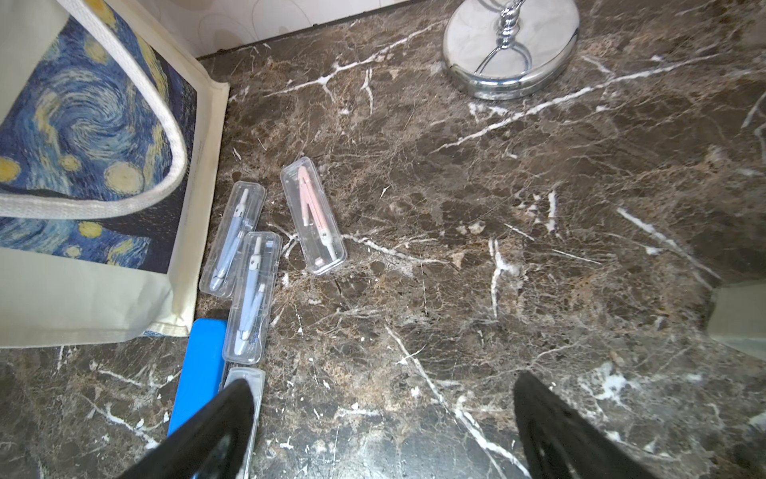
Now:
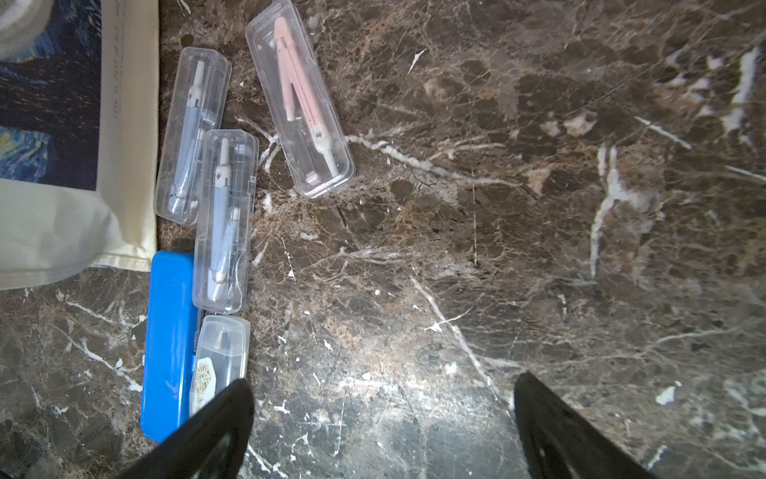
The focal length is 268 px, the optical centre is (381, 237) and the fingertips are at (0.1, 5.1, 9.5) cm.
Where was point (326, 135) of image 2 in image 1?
[329, 234]
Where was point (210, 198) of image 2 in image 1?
[244, 277]
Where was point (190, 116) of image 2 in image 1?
[235, 222]
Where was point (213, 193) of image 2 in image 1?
[247, 274]
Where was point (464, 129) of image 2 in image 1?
[414, 230]
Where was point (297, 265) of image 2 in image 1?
[304, 323]
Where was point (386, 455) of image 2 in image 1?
[370, 473]
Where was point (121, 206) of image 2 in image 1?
[176, 285]
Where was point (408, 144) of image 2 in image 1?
[381, 239]
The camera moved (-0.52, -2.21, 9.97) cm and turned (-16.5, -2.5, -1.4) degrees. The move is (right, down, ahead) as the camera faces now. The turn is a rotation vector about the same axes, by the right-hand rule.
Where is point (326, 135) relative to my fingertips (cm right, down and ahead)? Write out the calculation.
Match in image 1: (329, 234)
Lens distortion: small, but non-square pixels can throw off triangulation
Depth ≈ 18.8 cm
Right of the camera ≈ -3.9 cm
Down from the camera ≈ -6.7 cm
From the fingertips = (right, down, depth) - fingertips = (-3.9, -6.7, 18.8) - (0.1, 5.1, 9.5) = (-4.0, -11.8, 9.3) cm
Is that point where the fingertips would close? no
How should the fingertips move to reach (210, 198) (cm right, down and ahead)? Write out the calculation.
Match in image 1: (244, 277)
Lens distortion: small
With the camera's turn undone = (244, 277) rotated by (16.5, 2.5, 1.4) degrees = (258, 196)
Parallax in x = 258 - 210 = 48 px
Pixels from centre = 258 - 381 = -123 px
Depth = (focal length · move right - pixels from centre · move ahead) / parallax = (268 · (-0.52) - (-123) · 9.97) / 48 = (-139.36 - (-1226.31)) / 48 = 1086.95 / 48 = 22.6 cm
Right of the camera ≈ -14.4 cm
Down from the camera ≈ -3.1 cm
From the fingertips = (right, down, depth) - fingertips = (-14.4, -3.1, 22.6) - (0.1, 5.1, 9.5) = (-14.5, -8.2, 13.1) cm
Is that point where the fingertips would close? no
